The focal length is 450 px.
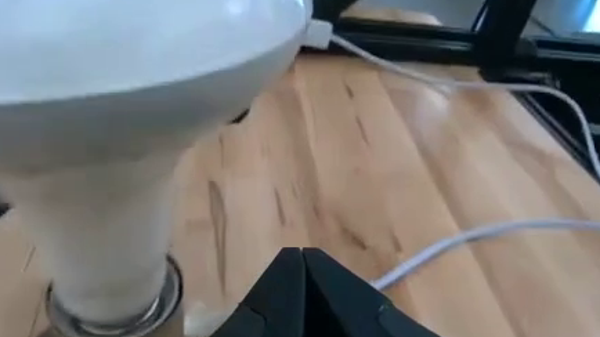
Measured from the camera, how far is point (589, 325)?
25.1cm

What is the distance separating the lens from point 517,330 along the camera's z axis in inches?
9.46

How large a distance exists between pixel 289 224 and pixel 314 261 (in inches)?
7.33

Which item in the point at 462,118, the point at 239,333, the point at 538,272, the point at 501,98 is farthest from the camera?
the point at 501,98

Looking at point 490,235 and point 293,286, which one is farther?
point 490,235

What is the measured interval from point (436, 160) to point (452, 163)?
13 mm

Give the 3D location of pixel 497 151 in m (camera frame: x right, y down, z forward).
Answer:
(0.164, -0.014, 0.388)

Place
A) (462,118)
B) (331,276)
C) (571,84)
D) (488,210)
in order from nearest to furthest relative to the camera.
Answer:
(331,276) < (488,210) < (462,118) < (571,84)

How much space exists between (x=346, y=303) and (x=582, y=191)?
0.351 metres

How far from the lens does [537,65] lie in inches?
20.90

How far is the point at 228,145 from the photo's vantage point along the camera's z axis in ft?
1.113

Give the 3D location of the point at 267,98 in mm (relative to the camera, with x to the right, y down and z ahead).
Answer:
(-30, -63, 407)

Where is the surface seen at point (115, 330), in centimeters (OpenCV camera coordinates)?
(-5.1, 4.5, 11.7)

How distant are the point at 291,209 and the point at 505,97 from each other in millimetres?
299

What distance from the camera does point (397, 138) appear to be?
1.250ft

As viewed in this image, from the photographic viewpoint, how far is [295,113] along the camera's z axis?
39.2 centimetres

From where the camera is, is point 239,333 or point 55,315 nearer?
point 239,333

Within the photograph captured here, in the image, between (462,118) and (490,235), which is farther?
(462,118)

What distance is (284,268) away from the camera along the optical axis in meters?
0.089

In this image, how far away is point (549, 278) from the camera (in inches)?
10.85

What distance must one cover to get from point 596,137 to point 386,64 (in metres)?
0.300

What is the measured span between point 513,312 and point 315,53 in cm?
34.2

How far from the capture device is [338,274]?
8.8cm
